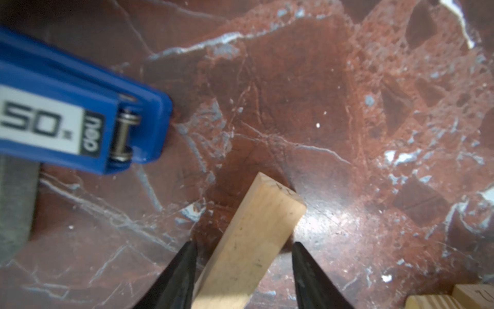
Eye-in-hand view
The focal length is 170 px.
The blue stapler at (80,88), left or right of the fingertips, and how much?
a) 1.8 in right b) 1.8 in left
b
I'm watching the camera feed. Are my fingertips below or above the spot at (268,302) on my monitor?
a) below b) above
b
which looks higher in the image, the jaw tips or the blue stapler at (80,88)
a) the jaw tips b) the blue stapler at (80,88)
b
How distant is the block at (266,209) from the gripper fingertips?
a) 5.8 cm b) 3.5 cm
b
